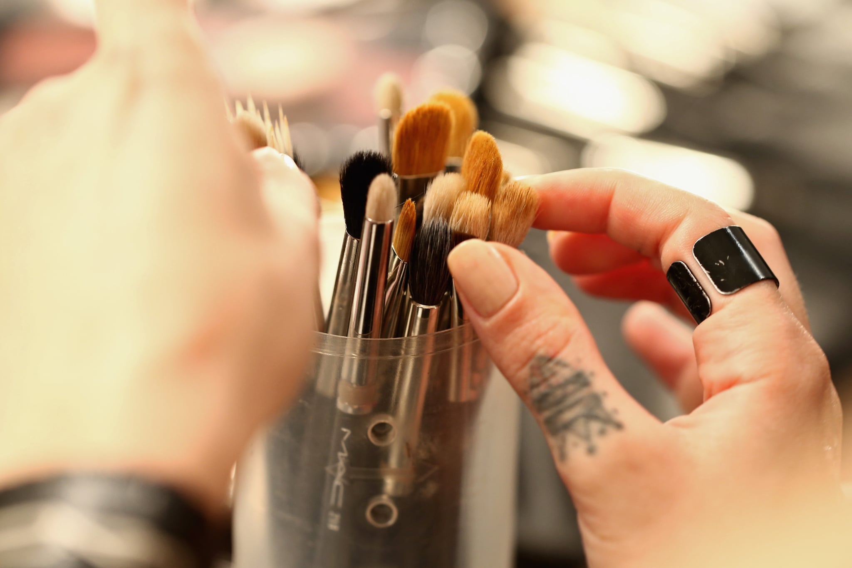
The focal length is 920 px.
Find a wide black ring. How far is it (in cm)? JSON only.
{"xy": [719, 268], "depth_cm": 21.3}
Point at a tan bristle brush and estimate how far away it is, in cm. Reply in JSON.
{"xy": [399, 269], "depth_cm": 20.7}
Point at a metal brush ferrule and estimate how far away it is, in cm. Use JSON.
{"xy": [410, 401], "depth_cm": 20.2}
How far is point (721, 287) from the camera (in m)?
0.211
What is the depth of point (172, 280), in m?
0.154
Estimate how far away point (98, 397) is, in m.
0.148
